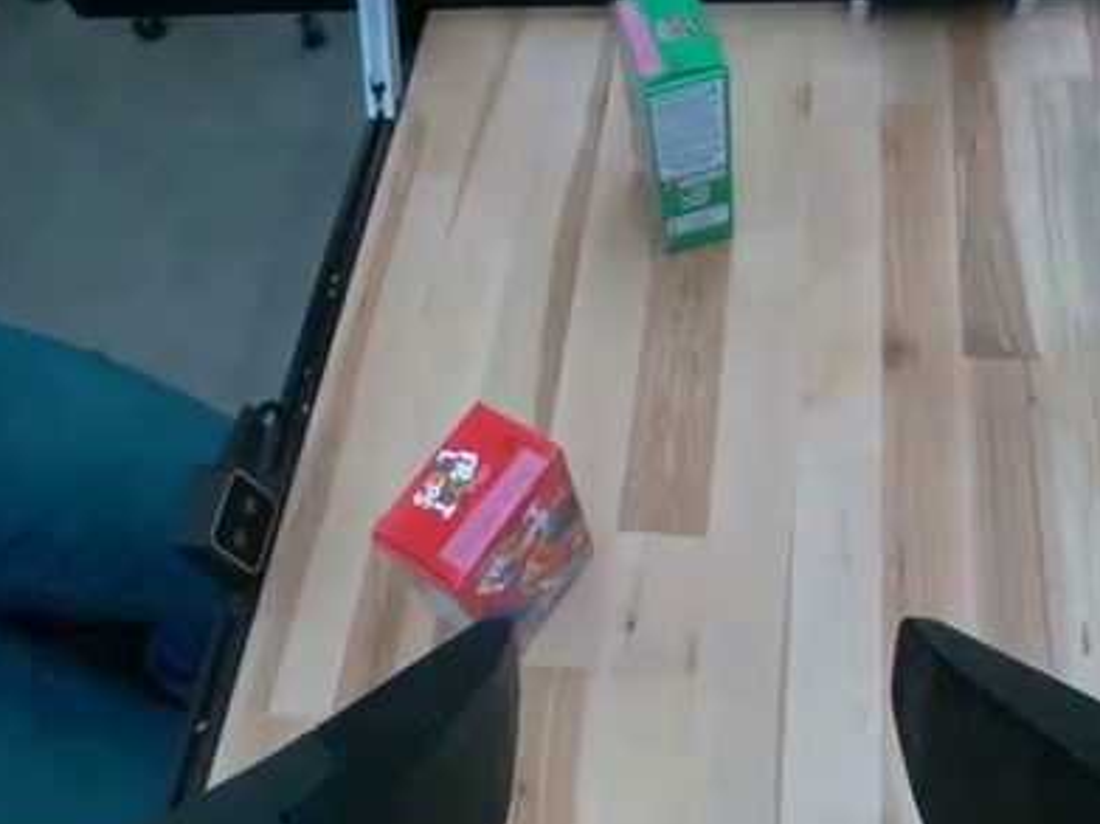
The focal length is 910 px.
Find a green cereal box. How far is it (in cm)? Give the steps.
Position in the image: (676, 63)
Endpoints: (635, 125), (726, 109)
Apparent size = √((726 - 635)² + (125 - 109)²) = 92 px
Actual size ≈ 4.7 cm
Distance from the camera = focal length · actual size / apparent size = 910 · 4.7 / 92 = 46.5 cm
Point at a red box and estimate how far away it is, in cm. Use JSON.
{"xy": [482, 527], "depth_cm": 35.3}
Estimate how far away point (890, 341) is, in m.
0.506
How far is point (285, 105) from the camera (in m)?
1.862
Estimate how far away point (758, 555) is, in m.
0.462
